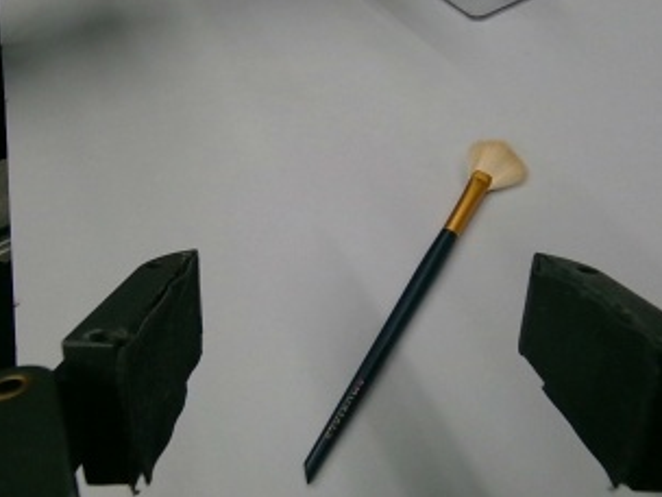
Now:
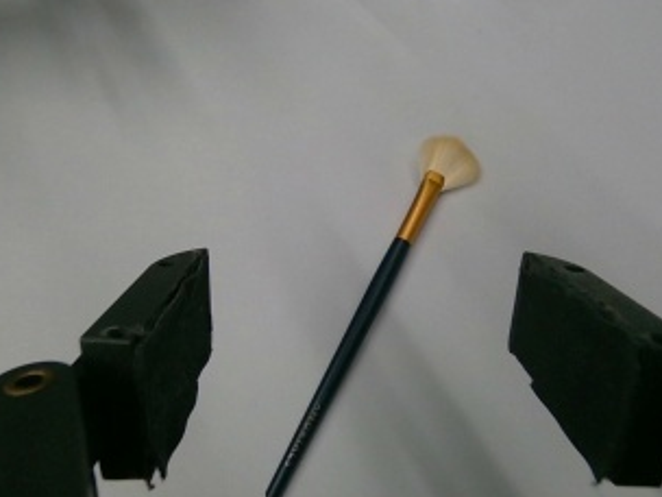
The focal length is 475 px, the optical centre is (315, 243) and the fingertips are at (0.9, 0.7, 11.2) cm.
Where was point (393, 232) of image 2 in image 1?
[440, 226]
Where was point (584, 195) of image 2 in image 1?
[631, 197]
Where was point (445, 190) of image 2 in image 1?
[492, 189]
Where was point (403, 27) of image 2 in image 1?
[453, 50]
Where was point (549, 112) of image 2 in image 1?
[597, 121]
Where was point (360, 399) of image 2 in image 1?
[390, 396]
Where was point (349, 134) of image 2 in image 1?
[399, 139]
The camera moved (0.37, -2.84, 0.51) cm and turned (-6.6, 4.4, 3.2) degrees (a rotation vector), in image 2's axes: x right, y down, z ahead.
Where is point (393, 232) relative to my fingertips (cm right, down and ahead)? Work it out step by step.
In image 1: (440, 226)
Lens distortion: small
Corrected for the turn = (440, 226) rotated by (6.6, -4.4, -3.2) degrees = (400, 166)
Disparity in y = 166 - 232 = -66 px
Pixels from centre = 166 - 243 = -77 px
Depth = (focal length * move down - pixels from centre * move ahead) / disparity = (475 * (-2.84) - (-77) * 0.51) / (-66) = (-1349 - (-39.27)) / (-66) = -1309.73 / (-66) = 19.8 cm
Right of the camera = (x - centre x) * depth / focal length = (393 - 315) * 19.8 / 475 = 3.3 cm
Down from the camera = (y - centre y) * depth / focal length = (232 - 243) * 19.8 / 475 = -0.5 cm
From the fingertips = (right, down, depth) - fingertips = (3.3, -0.5, 19.8) - (0.9, 0.7, 11.2) = (2.4, -1.2, 8.6) cm
Would closing now pinch that exact spot? no
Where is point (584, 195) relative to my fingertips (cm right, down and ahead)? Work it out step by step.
In image 1: (631, 197)
Lens distortion: small
Corrected for the turn = (631, 197) rotated by (6.6, -4.4, -3.2) degrees = (582, 128)
Disparity in y = 128 - 195 = -67 px
Pixels from centre = 128 - 243 = -115 px
Depth = (focal length * move down - pixels from centre * move ahead) / disparity = (475 * (-2.84) - (-115) * 0.51) / (-67) = (-1349 - (-58.65)) / (-67) = -1290.35 / (-67) = 19.3 cm
Right of the camera = (x - centre x) * depth / focal length = (584 - 315) * 19.3 / 475 = 10.9 cm
Down from the camera = (y - centre y) * depth / focal length = (195 - 243) * 19.3 / 475 = -2.0 cm
From the fingertips = (right, down, depth) - fingertips = (10.9, -2.0, 19.3) - (0.9, 0.7, 11.2) = (10.0, -2.7, 8.1) cm
Would closing now pinch that exact spot? no
